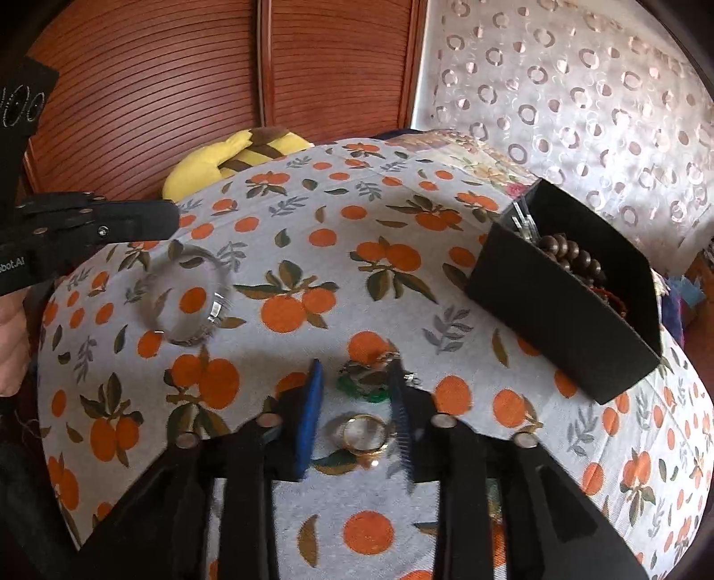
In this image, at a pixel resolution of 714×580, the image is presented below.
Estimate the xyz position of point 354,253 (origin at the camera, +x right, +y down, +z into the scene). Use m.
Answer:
(-0.001, -0.032, 0.184)

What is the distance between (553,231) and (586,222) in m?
0.034

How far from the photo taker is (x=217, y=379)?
12.3 cm

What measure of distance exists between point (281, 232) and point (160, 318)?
4.22 inches

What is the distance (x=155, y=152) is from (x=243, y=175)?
1.706 feet

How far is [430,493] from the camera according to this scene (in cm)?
9.4

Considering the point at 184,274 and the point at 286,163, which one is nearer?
the point at 184,274

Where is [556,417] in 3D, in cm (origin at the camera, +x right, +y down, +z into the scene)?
(11.2, 6.5, 11.2)

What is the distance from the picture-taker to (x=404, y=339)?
0.470 ft

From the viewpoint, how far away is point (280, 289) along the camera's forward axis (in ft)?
0.529

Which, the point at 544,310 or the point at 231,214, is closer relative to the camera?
the point at 544,310

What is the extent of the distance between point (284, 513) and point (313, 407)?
0.054 metres

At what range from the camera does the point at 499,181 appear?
899 mm

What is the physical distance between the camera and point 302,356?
13.5cm

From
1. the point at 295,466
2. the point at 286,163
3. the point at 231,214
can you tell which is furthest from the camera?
the point at 286,163

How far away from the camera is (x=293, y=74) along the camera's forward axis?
600 millimetres

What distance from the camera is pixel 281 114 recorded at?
0.679 m

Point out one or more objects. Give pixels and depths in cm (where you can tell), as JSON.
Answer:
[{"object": "yellow plush toy", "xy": [237, 154], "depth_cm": 44.2}, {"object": "silver bangle", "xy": [184, 301]}, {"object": "black open box", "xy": [567, 307], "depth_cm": 10.9}]
